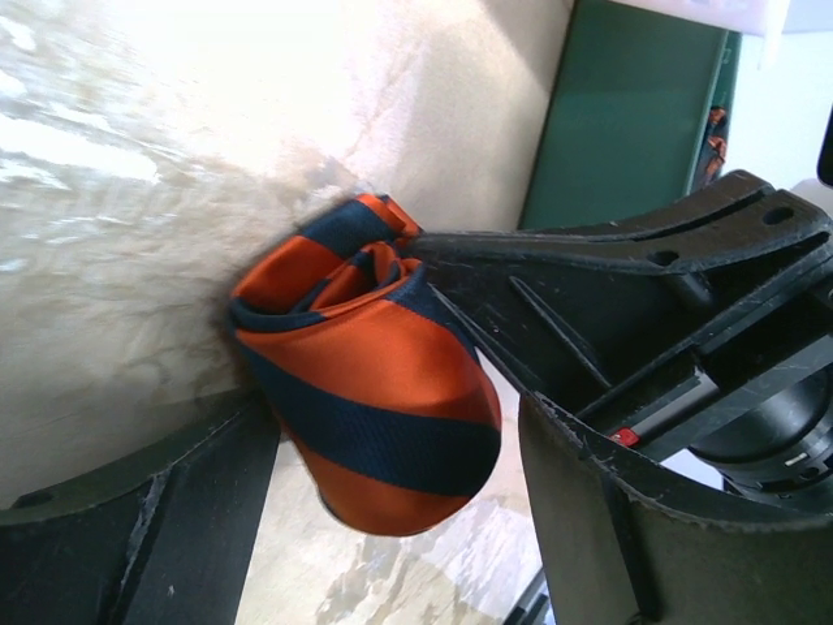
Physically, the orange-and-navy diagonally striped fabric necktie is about 0.090m in length.
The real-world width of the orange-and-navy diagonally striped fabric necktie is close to 0.054m.
